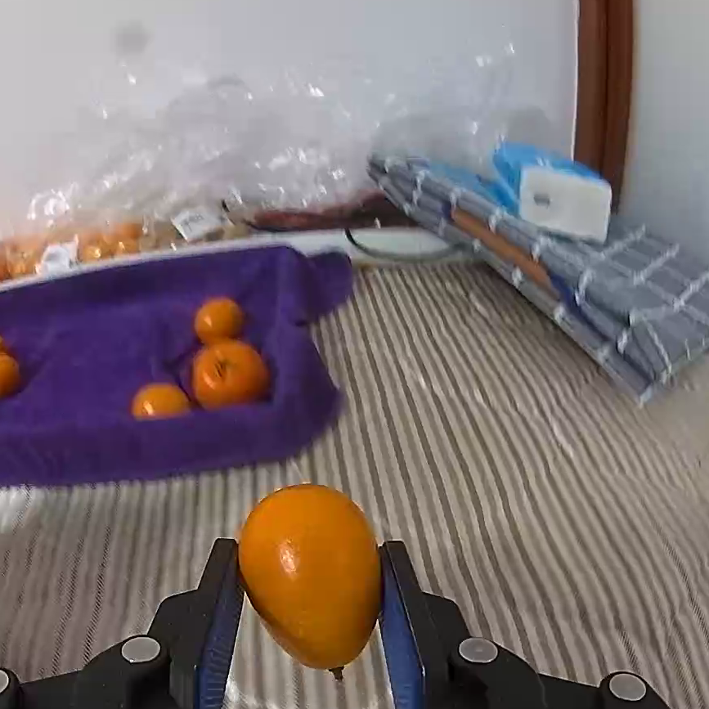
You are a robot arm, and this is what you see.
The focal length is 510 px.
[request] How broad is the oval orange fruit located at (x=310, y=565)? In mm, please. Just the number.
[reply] 29
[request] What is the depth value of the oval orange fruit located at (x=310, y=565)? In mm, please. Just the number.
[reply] 100
